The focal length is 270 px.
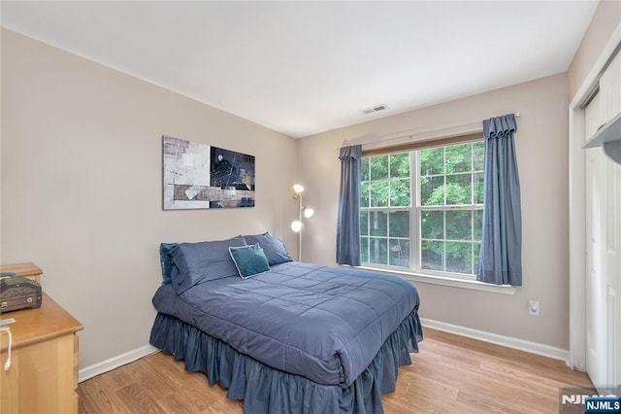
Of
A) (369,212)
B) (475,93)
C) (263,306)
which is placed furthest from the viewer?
(369,212)

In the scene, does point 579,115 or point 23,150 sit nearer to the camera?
point 23,150

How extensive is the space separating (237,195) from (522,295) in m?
3.17

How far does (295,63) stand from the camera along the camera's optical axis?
2232mm

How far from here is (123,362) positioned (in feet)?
7.48

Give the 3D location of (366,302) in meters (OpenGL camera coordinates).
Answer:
(0.38, -0.66, -1.84)

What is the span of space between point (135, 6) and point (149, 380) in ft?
8.50

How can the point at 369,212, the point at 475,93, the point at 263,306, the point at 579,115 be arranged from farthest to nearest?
the point at 369,212
the point at 475,93
the point at 579,115
the point at 263,306

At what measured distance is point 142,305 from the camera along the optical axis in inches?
95.8

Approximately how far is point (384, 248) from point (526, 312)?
1501 mm

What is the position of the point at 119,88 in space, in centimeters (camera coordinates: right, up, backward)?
(-164, 102, -231)

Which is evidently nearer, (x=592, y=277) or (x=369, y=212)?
(x=592, y=277)

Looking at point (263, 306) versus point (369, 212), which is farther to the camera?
point (369, 212)

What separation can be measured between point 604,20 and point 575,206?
132 cm

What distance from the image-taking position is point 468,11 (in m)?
1.67

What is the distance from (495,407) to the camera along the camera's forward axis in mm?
1764

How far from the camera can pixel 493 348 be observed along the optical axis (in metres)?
2.55

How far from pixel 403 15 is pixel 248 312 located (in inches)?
84.7

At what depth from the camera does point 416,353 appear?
245 cm

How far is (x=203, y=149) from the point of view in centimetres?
293

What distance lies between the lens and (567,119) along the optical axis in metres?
2.35

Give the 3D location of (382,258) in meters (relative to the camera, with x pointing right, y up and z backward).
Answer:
(0.94, -0.66, -3.48)

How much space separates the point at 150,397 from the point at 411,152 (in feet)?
11.0
